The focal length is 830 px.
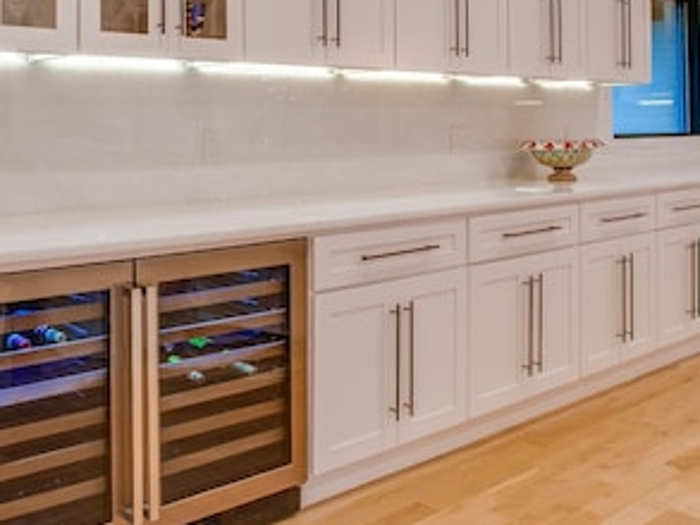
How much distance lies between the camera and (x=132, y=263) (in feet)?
7.01

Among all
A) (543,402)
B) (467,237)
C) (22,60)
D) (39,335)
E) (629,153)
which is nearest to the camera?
(39,335)

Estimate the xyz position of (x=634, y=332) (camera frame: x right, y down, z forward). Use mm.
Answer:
(1272, 303, 4063)

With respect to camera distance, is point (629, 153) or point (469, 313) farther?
point (629, 153)

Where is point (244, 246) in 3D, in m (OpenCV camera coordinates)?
(-0.31, -0.05, 2.39)

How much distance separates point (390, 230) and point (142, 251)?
96cm

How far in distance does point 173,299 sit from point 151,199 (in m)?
0.68

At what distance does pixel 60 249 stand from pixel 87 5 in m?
0.80

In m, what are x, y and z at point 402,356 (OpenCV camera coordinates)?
(0.17, 0.31, 2.91)

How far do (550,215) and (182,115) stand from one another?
1.56 metres

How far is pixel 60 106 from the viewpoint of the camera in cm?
255

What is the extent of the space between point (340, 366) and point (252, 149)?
92cm

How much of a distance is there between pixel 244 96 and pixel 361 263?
32.8 inches

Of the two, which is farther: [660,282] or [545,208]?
[660,282]

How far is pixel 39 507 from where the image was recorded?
6.83ft

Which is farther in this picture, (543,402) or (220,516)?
(543,402)

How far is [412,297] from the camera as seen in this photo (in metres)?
2.91

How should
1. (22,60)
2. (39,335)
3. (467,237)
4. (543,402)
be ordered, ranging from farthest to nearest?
(543,402)
(467,237)
(22,60)
(39,335)

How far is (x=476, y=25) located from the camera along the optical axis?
3.58 m

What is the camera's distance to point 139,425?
221 centimetres

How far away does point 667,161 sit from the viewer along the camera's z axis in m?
5.54

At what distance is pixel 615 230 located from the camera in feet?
12.8

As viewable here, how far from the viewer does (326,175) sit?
3393 millimetres
